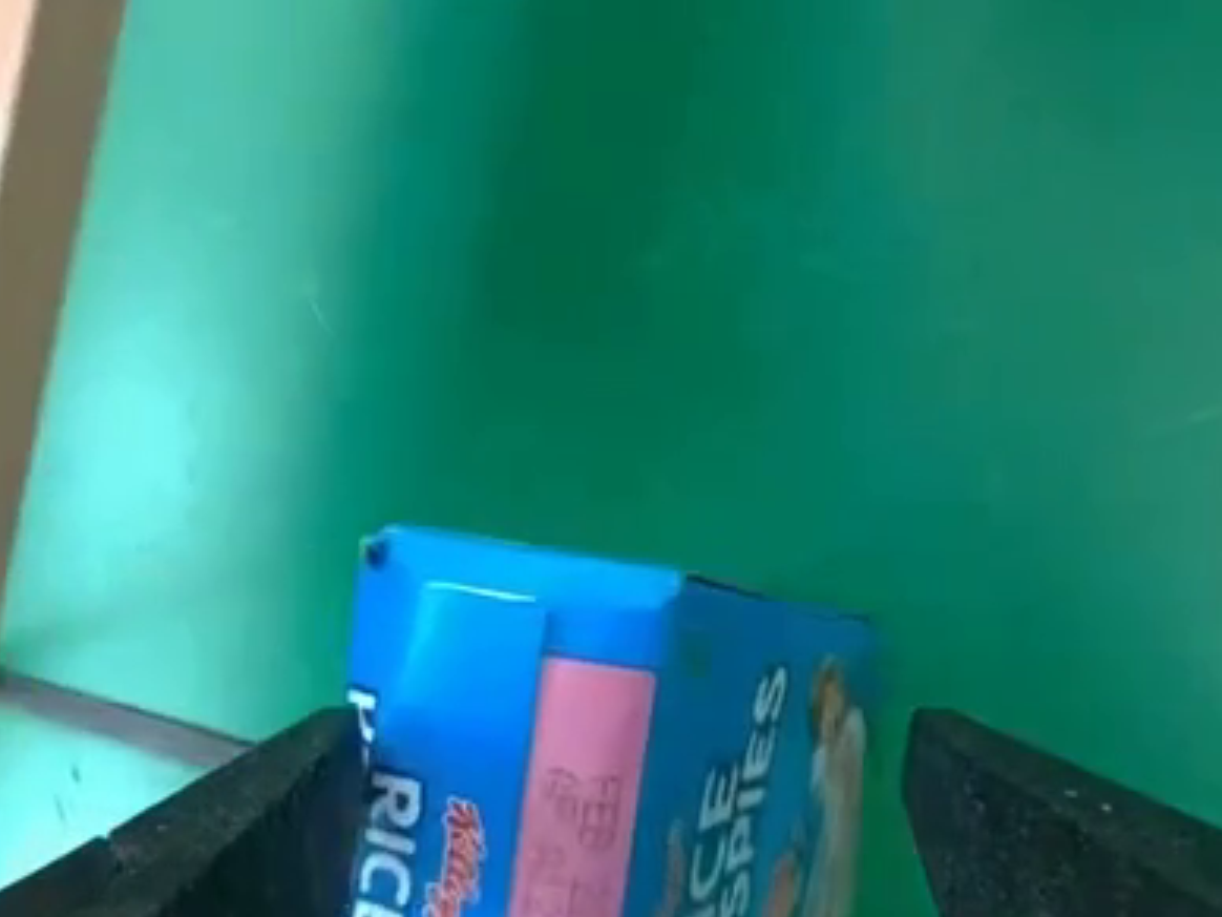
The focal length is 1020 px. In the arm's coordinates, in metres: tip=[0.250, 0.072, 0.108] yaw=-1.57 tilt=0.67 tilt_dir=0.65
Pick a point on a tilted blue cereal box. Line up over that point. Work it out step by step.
Tilted blue cereal box: at (612, 833)
Spot straight below the gripper: (638, 752)
Offset right in the image ~ 0.001 m
Offset up in the image ~ -0.008 m
Image right, in the arm's axes = (cos(yaw), sin(yaw)) = (cos(-1.57), sin(-1.57)) = (0.001, -1.000)
Image up, in the arm's axes = (-sin(yaw), cos(yaw)) = (1.000, 0.001)
Move = offset right * image right + offset up * image up = 0.001 * (0.001, -1.000) + (-0.008) * (1.000, 0.001) = (-0.008, -0.001) m
Target = tip + move = (0.250, 0.072) + (-0.008, -0.001) = (0.242, 0.071) m
Distance to move = sqrt((-0.008)**2 + (-0.001)**2) = 0.008 m
Lined up before moving (within 0.02 m)? 0.008 < 0.02, so yes
